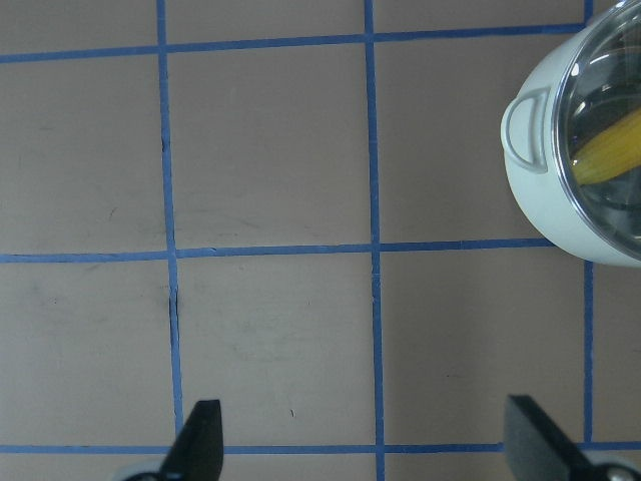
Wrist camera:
Aligning the TCP with the pot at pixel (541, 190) requires a shift to the right.
The along-axis distance from the fingertips to the pot works out to 0.27m.
In the end effector frame, the vertical misalignment between the approach axis and the pot is 0.08m up.
